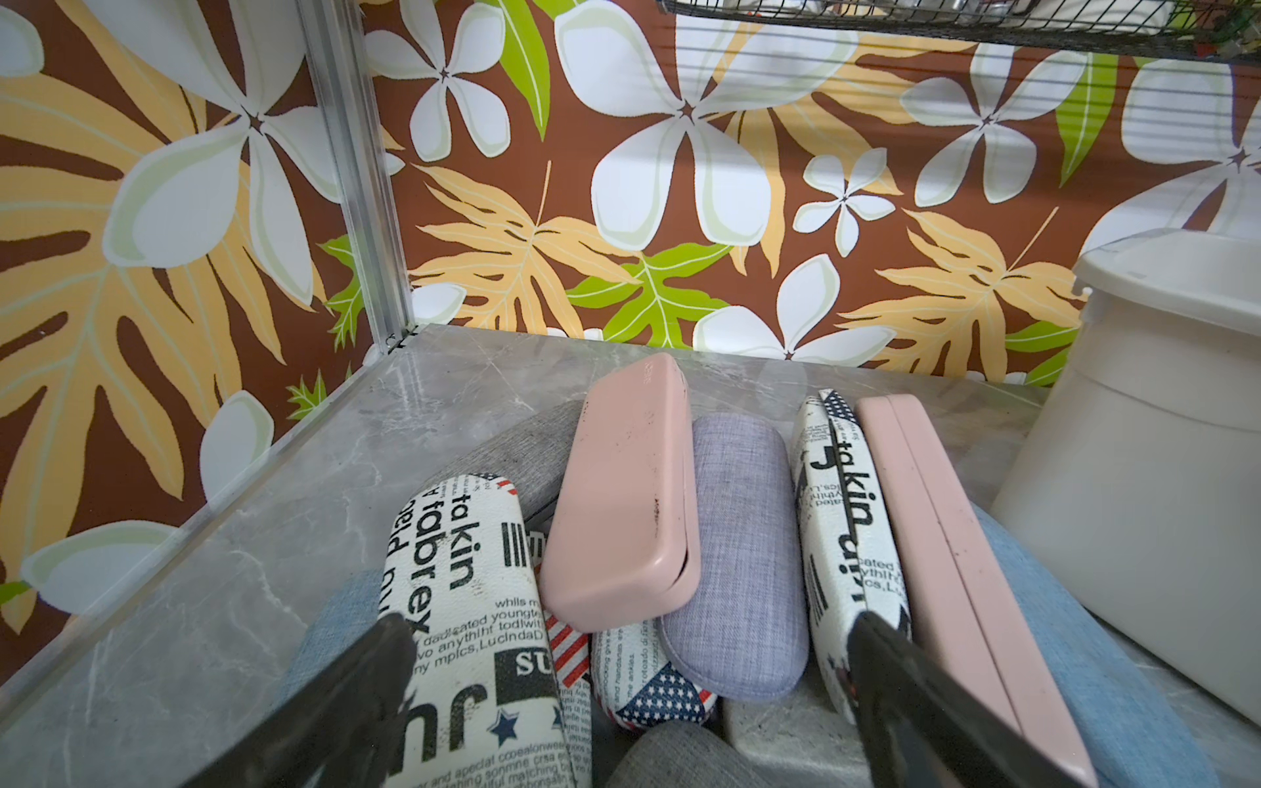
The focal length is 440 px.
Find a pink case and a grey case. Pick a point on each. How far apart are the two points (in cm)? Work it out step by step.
Pink case: at (619, 572), depth ≈ 17.7 cm
Grey case: at (737, 635), depth ≈ 17.5 cm
Gap across the image ≈ 5.2 cm
Depth gap = 17.7 - 17.5 = 0.2 cm
Total distance = sqrt(gap across the image^2 + depth gap^2) = sqrt(5.2^2 + 0.2^2) = 5.2 cm
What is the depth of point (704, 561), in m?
0.20
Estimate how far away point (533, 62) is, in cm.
40.6
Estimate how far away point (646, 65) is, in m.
0.40
